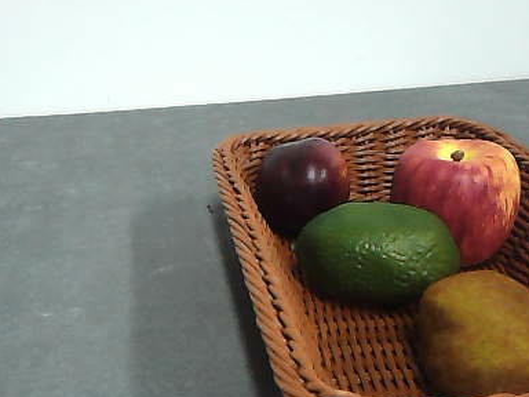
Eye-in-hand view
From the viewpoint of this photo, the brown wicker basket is 305 millimeters away.
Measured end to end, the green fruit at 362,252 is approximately 84 millimeters.
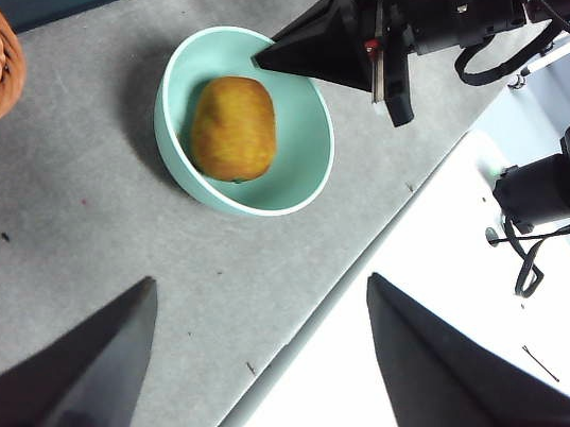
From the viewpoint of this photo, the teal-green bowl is 316 millimeters away.
